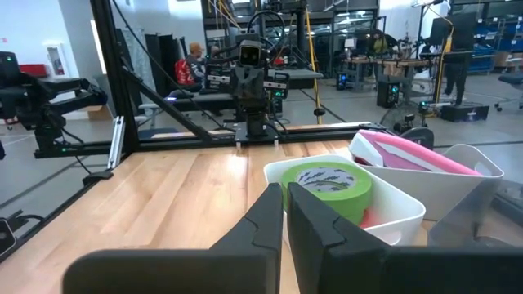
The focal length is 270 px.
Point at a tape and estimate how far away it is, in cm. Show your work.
Pixel: (338, 183)
Endpoints: (281, 179), (370, 198)
Size in the image = sqrt((370 - 281)^2 + (198 - 179)^2) = 91 px
True size ≈ 11.8 cm
Distance = focal length * true size / size in the image = 270 * 11.8 / 91 = 35.0 cm
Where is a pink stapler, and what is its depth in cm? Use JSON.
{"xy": [380, 149], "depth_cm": 41.5}
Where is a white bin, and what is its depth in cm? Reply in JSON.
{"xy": [398, 211], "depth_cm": 31.3}
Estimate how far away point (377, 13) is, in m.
4.346
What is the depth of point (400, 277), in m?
0.036
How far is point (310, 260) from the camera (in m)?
0.072
